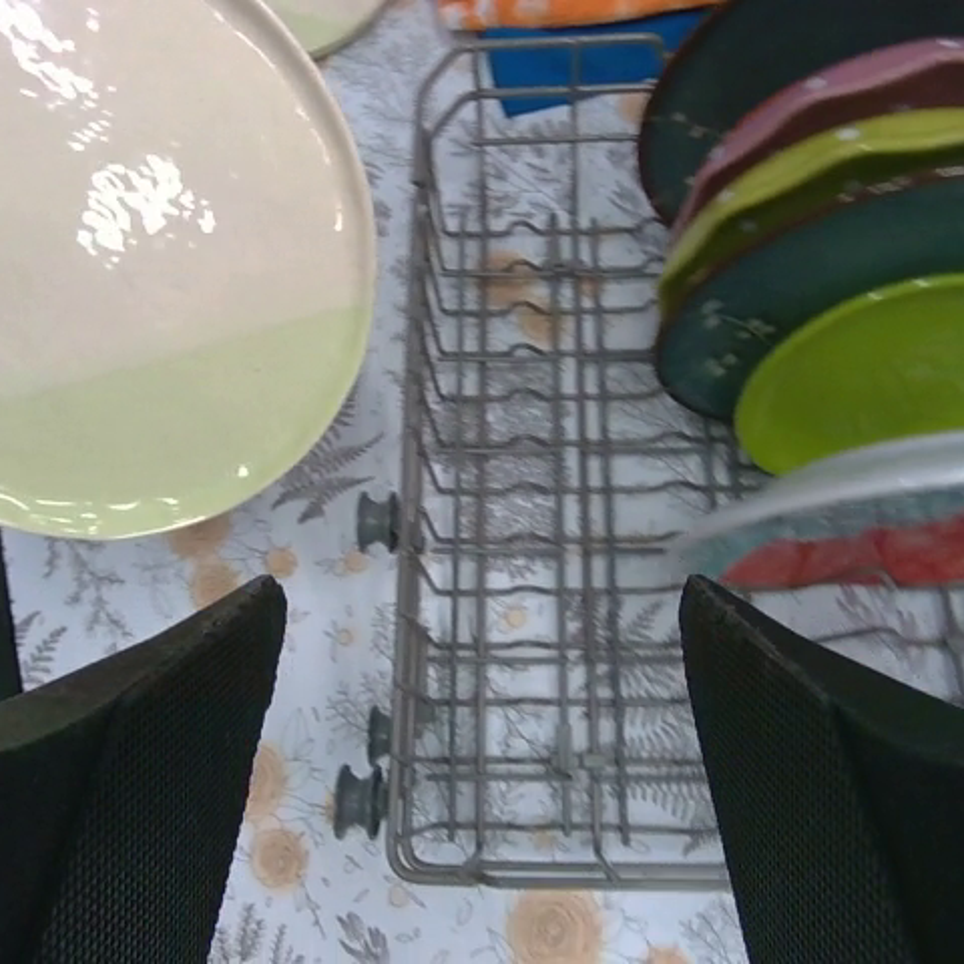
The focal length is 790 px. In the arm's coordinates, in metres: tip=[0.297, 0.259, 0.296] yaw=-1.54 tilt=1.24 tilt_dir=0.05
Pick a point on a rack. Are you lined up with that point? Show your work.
Rack: at (547, 768)
Spot straight below the gripper: (517, 720)
Error right in the image ≈ 0.015 m
Error up in the image ≈ -0.023 m
Image right, in the arm's axes = (cos(yaw), sin(yaw)) = (cos(-1.54), sin(-1.54)) = (0.031, -1.000)
Image up, in the arm's axes = (-sin(yaw), cos(yaw)) = (1.000, 0.031)
Move = error right × image right + error up × image up = 0.015 × (0.031, -1.000) + (-0.023) × (1.000, 0.031) = (-0.023, -0.016) m
Goal = tip + move = (0.297, 0.259) + (-0.023, -0.016) = (0.274, 0.243) m
Length of the move = √((-0.023)² + (-0.016)²) = 0.028 m
Lined up (within 0.02 m)? 0.028 ≥ 0.02, so no
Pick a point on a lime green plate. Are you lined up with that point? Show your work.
Lime green plate: at (938, 352)
Spot straight below the gripper: (517, 720)
Error right in the image ≈ 0.196 m
Error up in the image ≈ 0.152 m
Image right, in the arm's axes = (cos(yaw), sin(yaw)) = (cos(-1.54), sin(-1.54)) = (0.031, -1.000)
Image up, in the arm's axes = (-sin(yaw), cos(yaw)) = (1.000, 0.031)
Move = error right × image right + error up × image up = 0.196 × (0.031, -1.000) + 0.152 × (1.000, 0.031) = (0.158, -0.191) m
Goal = tip + move = (0.297, 0.259) + (0.158, -0.191) = (0.455, 0.068) m
Length of the move = √(0.158² + (-0.191)²) = 0.248 m
Lined up (within 0.02 m)? 0.248 ≥ 0.02, so no
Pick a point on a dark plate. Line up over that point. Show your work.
Dark plate: at (760, 45)
Spot straight below the gripper: (517, 720)
Error right in the image ≈ 0.114 m
Error up in the image ≈ 0.274 m
Image right, in the arm's axes = (cos(yaw), sin(yaw)) = (cos(-1.54), sin(-1.54)) = (0.031, -1.000)
Image up, in the arm's axes = (-sin(yaw), cos(yaw)) = (1.000, 0.031)
Move = error right × image right + error up × image up = 0.114 × (0.031, -1.000) + 0.274 × (1.000, 0.031) = (0.278, -0.106) m
Goal = tip + move = (0.297, 0.259) + (0.278, -0.106) = (0.575, 0.153) m
Length of the move = √(0.278² + (-0.106)²) = 0.298 m
Already lined up (within 0.02 m)? 0.298 ≥ 0.02, so no
